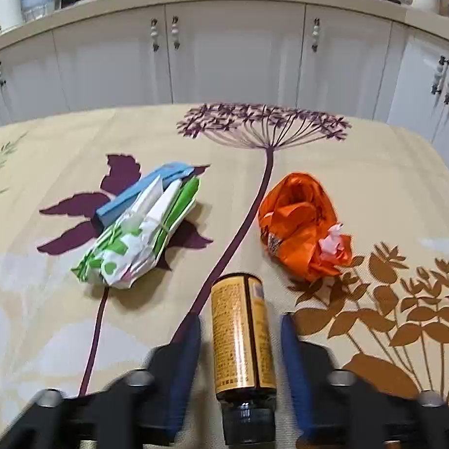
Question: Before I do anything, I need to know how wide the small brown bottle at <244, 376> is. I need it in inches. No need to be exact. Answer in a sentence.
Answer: In reality, the small brown bottle at <244, 376> is 1 inch wide.

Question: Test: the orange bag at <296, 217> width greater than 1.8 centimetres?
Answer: yes

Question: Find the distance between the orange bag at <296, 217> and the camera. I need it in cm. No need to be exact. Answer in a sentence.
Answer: The orange bag at <296, 217> has a depth from the camera of 14 centimetres.

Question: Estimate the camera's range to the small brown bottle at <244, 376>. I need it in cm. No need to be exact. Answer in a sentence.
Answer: The distance between the lens and the small brown bottle at <244, 376> is 10 centimetres.

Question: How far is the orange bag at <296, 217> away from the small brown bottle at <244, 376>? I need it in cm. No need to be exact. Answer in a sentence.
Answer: The segment joining the orange bag at <296, 217> and the small brown bottle at <244, 376> has a length of 8 centimetres.

